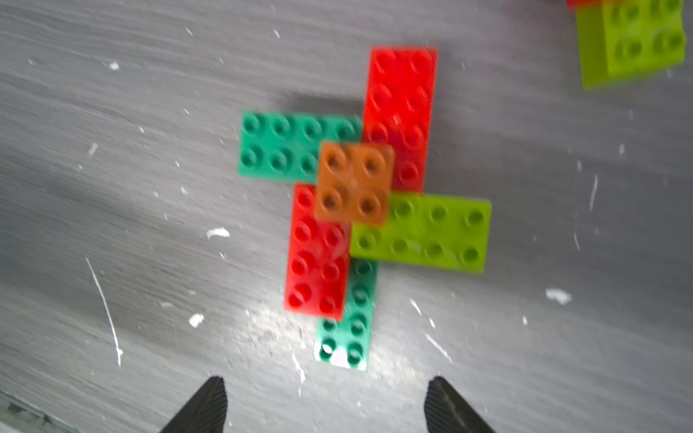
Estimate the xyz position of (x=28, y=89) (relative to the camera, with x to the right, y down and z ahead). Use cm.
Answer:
(-24.4, -9.1, 21.0)

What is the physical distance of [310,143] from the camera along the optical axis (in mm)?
148

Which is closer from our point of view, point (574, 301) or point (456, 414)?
point (456, 414)

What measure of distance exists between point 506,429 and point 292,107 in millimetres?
225

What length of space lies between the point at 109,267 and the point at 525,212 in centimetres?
28.4

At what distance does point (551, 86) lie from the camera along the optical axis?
0.550 ft

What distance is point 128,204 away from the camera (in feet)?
0.67

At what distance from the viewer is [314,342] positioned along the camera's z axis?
18.9 centimetres

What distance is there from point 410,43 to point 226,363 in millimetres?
228

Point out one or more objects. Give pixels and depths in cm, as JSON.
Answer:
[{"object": "lego pinwheel", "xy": [355, 182], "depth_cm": 12.5}]

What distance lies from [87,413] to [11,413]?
7.7cm

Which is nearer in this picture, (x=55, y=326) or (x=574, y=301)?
(x=574, y=301)

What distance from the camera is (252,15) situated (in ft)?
0.61

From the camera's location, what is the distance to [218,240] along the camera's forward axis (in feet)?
0.64

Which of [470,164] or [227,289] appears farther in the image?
[227,289]

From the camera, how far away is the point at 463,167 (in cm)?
17.4

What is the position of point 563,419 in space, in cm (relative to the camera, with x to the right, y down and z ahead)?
(12.4, 10.9, 17.1)

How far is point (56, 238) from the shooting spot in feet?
0.69
